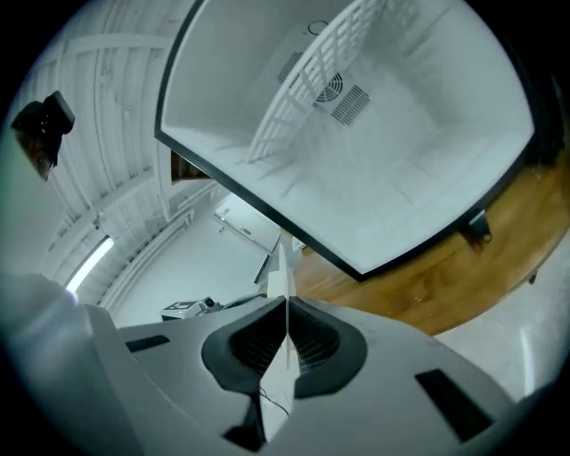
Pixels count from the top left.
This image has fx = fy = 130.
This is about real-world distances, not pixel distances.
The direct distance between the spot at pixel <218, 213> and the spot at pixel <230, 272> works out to 1.90 metres.
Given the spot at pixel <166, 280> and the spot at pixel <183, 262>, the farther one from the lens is the spot at pixel <183, 262>.
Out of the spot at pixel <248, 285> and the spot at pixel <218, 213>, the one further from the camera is the spot at pixel <218, 213>.
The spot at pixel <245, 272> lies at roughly 3.52 metres from the camera.
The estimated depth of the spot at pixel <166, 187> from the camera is 2.03 metres.
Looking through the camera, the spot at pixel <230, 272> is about 3.33 metres away.
